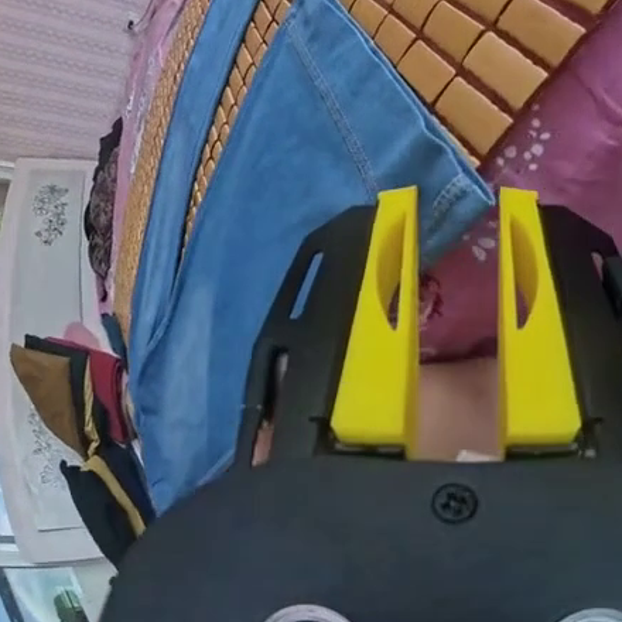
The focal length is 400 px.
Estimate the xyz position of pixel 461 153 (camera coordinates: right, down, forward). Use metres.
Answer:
(0.060, -0.064, 0.145)

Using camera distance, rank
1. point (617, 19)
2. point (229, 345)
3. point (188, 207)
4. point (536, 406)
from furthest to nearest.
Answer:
point (188, 207)
point (229, 345)
point (617, 19)
point (536, 406)

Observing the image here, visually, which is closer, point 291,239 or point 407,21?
point 407,21

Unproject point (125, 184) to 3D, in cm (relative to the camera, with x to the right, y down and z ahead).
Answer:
(-60.8, -34.6, 119.9)

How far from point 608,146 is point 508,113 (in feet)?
0.161

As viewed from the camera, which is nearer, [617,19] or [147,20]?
[617,19]

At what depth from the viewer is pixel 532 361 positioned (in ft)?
0.213

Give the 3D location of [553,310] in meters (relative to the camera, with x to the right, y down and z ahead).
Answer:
(0.047, 0.002, 0.069)

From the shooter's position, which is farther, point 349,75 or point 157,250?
point 157,250

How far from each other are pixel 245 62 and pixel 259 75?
0.066 metres

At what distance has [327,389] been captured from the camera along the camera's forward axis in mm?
75

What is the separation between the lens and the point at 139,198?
2.963ft

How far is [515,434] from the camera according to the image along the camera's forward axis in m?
0.059

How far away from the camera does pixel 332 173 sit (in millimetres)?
226

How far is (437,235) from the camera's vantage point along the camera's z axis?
15.7 centimetres

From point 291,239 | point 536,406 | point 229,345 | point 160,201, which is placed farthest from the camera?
point 160,201

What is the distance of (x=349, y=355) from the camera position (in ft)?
0.256

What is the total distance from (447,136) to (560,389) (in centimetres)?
12.9

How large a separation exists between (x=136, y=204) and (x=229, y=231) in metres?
0.698

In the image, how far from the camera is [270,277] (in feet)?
1.007

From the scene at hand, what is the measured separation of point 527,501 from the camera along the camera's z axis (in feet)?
0.154

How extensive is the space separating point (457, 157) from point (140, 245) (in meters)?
0.848

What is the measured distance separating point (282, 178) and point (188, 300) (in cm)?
27.4
